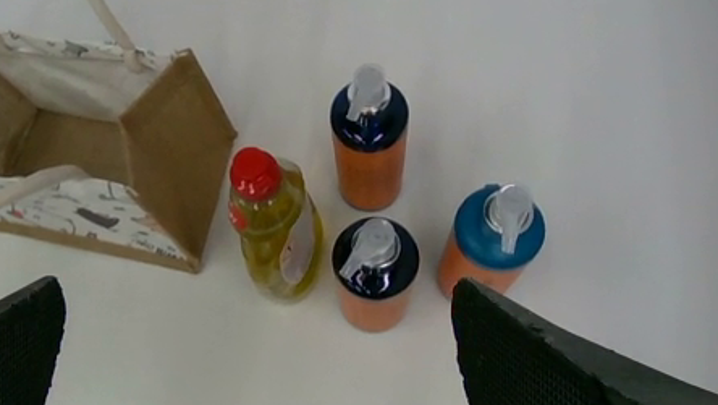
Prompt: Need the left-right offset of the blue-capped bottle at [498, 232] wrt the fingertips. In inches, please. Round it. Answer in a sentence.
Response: The arm's lateral step to align the jaws with the blue-capped bottle at [498, 232] is 6 inches right.

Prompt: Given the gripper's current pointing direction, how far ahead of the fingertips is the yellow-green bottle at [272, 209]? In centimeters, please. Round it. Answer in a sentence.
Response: In the gripper's forward direction, the gap from the tips to the yellow-green bottle at [272, 209] measures 17 centimeters.

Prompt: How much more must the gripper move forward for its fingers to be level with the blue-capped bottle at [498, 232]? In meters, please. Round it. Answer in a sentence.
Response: The approach depth from the fingertips to the blue-capped bottle at [498, 232] is about 0.15 meters.

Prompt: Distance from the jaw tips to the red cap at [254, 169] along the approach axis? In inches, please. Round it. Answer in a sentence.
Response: Measured along the approach axis, the fingertips are short of the red cap at [254, 169] by 7 inches.

